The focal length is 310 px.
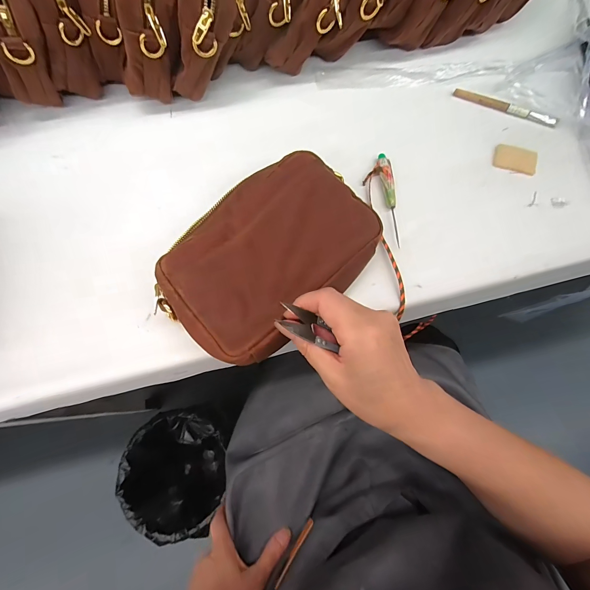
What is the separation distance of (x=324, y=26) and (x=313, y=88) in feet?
0.21

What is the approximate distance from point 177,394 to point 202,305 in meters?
0.85

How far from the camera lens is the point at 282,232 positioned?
0.28m

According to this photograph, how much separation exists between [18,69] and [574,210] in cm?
60.8

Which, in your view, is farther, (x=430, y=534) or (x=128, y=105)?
(x=128, y=105)

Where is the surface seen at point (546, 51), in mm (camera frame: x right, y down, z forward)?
(331, -320, 411)

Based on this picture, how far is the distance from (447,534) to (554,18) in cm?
65.2

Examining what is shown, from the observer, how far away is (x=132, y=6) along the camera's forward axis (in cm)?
28.8

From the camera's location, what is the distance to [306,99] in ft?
1.28

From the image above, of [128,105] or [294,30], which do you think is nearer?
[294,30]

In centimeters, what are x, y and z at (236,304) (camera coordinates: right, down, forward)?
(-5.0, 0.8, 26.9)

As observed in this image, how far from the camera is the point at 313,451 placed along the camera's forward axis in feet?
1.35

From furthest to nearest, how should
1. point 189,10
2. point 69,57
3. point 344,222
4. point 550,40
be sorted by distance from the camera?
point 550,40, point 69,57, point 189,10, point 344,222

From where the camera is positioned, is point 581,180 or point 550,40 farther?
point 550,40

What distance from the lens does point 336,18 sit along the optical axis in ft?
1.11

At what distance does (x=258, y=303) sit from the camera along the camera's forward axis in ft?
0.89

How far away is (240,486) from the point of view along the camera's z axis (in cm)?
39.3

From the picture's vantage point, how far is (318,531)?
327mm

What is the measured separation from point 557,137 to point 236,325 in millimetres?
442

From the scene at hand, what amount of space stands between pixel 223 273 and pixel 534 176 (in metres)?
0.37

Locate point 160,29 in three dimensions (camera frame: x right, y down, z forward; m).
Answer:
(-0.131, -0.257, 0.303)

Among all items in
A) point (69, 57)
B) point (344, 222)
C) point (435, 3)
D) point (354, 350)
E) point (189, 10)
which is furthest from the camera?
point (435, 3)

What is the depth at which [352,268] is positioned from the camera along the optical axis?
0.27 m
